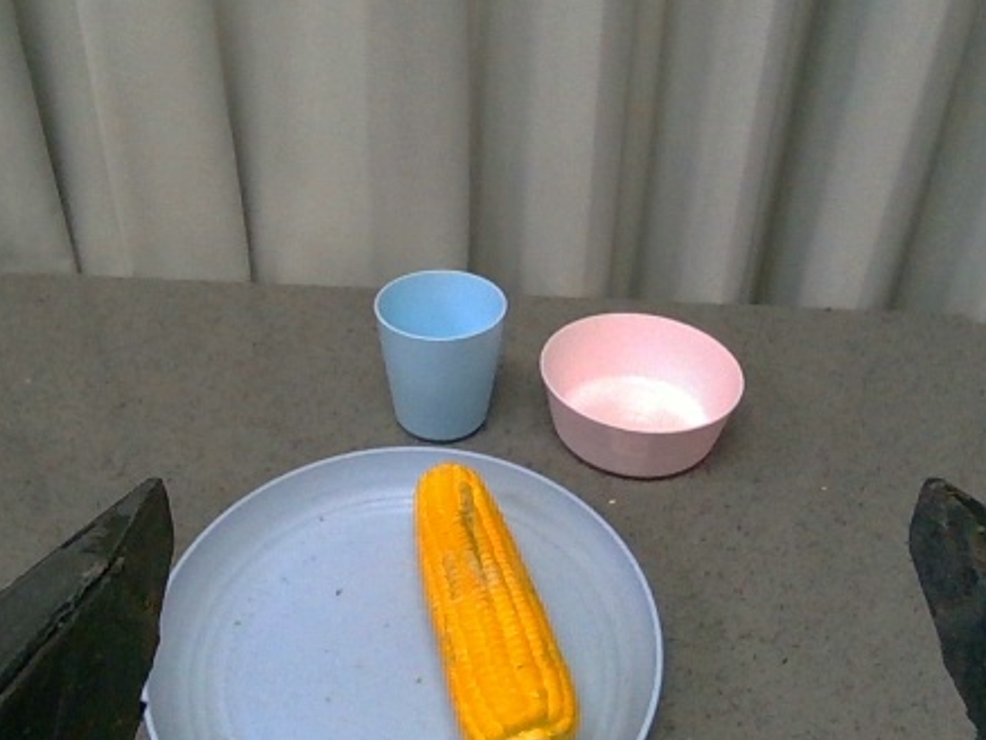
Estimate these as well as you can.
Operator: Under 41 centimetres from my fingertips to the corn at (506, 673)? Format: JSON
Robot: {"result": true}
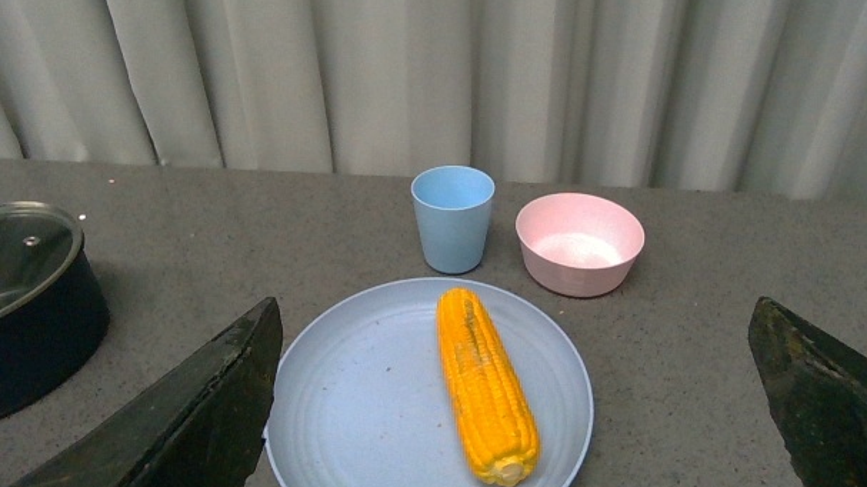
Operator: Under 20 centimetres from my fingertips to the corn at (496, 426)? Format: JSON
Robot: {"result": false}
